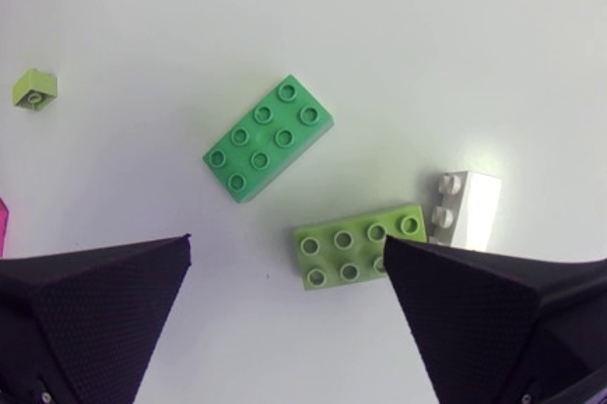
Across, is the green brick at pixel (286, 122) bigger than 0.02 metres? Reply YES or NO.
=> YES
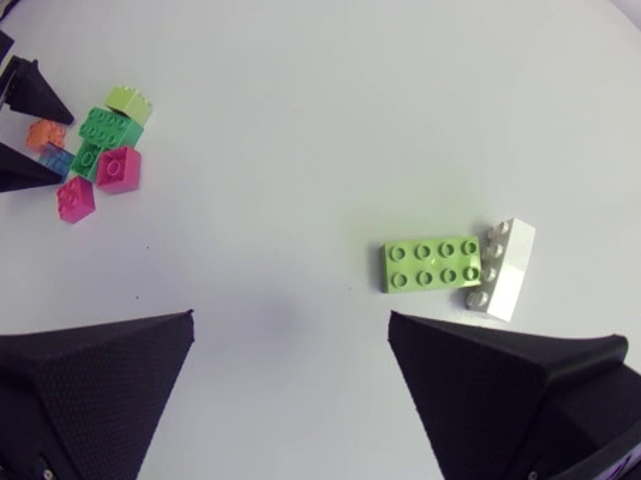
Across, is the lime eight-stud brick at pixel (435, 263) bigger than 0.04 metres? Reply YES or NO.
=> NO
